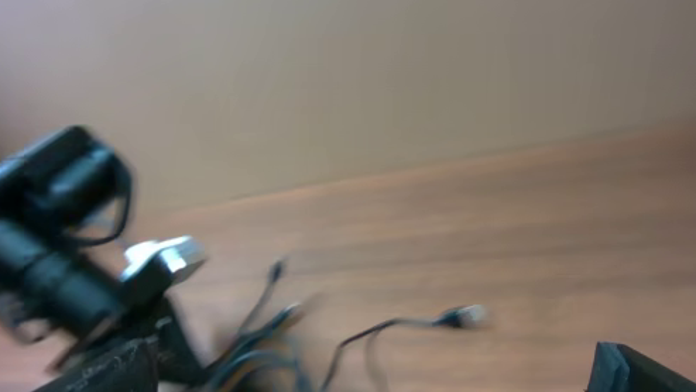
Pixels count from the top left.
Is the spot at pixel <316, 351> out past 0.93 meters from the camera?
nope

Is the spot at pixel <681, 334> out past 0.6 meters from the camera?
nope

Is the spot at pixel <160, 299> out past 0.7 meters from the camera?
nope

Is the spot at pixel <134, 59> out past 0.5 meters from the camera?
yep

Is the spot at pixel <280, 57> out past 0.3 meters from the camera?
yep

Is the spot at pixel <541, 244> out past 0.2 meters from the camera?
yep

